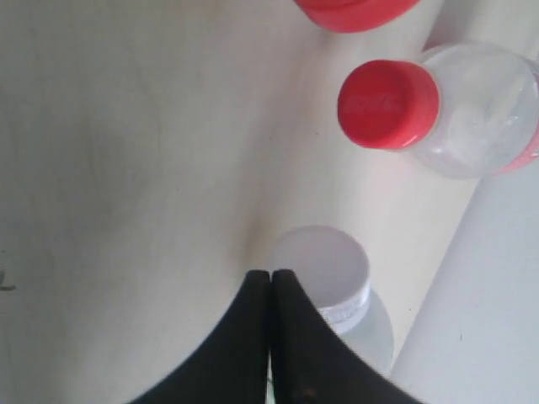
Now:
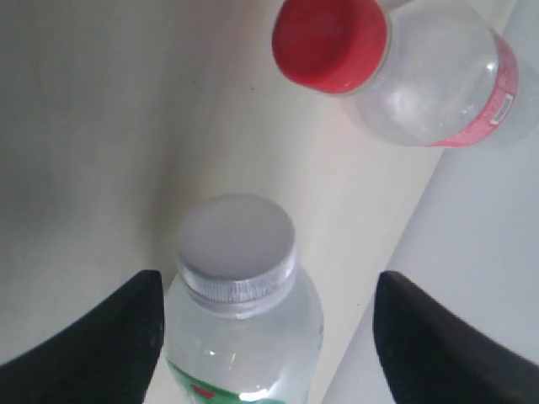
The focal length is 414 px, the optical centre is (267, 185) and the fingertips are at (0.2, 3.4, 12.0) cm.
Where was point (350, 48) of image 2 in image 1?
[409, 118]
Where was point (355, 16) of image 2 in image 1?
[412, 96]
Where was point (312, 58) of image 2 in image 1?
[375, 127]
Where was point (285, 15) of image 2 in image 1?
[347, 91]
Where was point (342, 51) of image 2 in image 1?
[401, 121]
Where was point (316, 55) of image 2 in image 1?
[378, 124]
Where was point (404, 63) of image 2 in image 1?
[451, 111]
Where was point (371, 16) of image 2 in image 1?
[427, 94]
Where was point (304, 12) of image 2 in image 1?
[365, 89]
